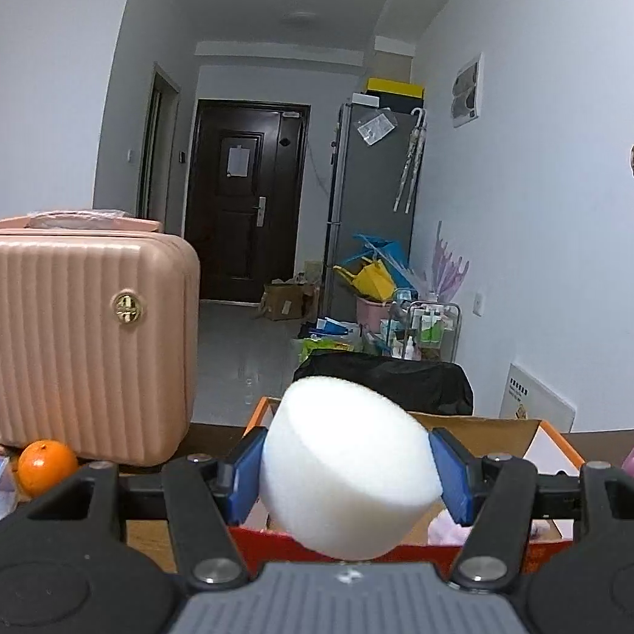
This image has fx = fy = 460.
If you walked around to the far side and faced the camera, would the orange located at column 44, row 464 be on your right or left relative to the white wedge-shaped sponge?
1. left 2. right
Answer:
2.
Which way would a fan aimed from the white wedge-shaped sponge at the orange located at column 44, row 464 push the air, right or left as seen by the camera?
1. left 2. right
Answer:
1.
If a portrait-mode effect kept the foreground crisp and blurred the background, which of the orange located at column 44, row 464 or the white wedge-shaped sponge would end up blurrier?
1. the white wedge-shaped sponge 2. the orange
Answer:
2.
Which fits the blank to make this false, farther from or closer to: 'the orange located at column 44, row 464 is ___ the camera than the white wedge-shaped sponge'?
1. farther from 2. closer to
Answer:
2.
